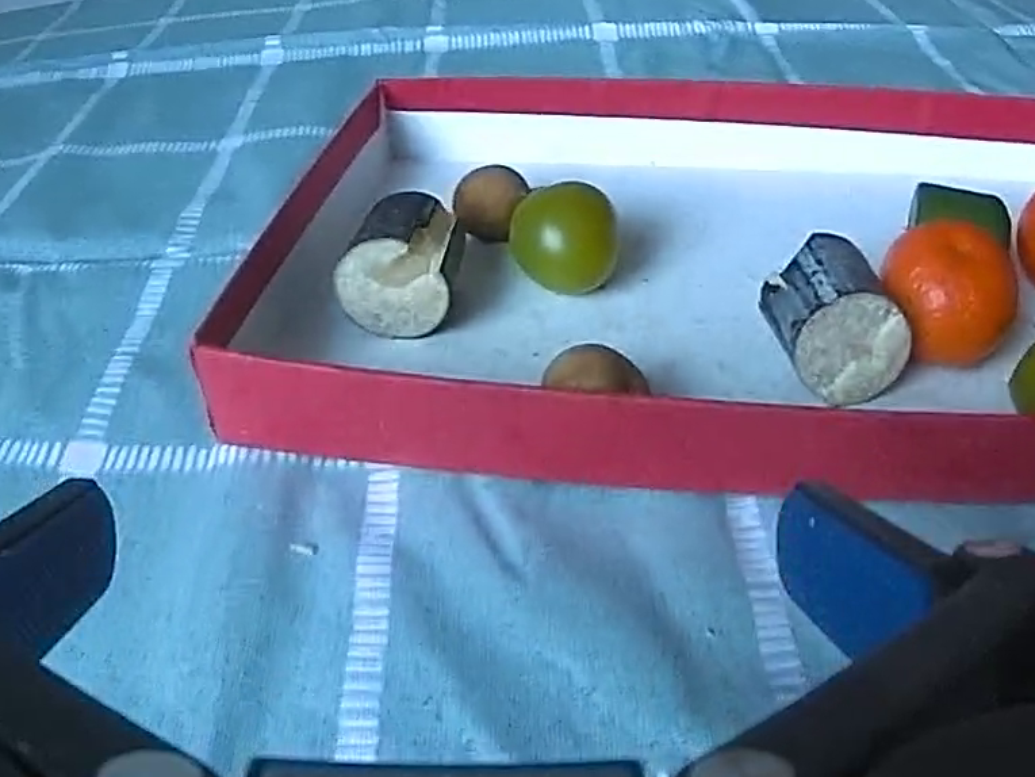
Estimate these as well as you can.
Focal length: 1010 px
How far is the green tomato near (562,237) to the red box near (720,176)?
10.5 cm

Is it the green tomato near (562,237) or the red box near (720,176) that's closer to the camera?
the green tomato

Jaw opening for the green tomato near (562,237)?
3.4 cm

